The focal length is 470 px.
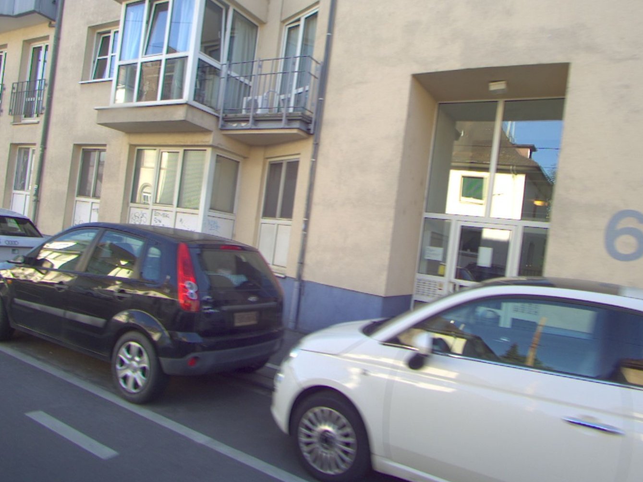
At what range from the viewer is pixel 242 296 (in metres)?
4.34

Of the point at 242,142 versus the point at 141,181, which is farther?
the point at 141,181

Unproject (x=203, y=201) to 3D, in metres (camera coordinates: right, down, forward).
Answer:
(-2.28, -0.74, 9.20)

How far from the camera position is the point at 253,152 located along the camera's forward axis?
9.89m

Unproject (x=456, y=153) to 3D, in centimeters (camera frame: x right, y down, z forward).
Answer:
(272, -170, 956)

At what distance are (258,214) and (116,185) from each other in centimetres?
329

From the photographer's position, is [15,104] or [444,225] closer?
[444,225]

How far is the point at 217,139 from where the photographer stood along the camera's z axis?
359 inches

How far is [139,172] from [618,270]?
355 inches

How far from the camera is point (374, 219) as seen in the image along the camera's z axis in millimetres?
7336

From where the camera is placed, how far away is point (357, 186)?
7.57 meters

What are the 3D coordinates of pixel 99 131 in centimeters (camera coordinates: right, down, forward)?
(-505, -239, 1081)

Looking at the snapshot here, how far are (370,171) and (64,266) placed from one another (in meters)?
4.45

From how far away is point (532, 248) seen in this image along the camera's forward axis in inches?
652

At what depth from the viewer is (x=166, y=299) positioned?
3.97 metres

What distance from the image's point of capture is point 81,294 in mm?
4456

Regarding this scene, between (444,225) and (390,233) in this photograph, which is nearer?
(390,233)

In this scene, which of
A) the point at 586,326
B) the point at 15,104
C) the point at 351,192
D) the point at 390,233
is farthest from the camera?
the point at 15,104

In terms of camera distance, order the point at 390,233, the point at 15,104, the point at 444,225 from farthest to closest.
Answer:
1. the point at 15,104
2. the point at 444,225
3. the point at 390,233

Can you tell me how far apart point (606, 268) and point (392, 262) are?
9.24 feet

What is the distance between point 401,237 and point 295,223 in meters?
2.08

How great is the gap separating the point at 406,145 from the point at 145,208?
579cm

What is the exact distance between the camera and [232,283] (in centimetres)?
441
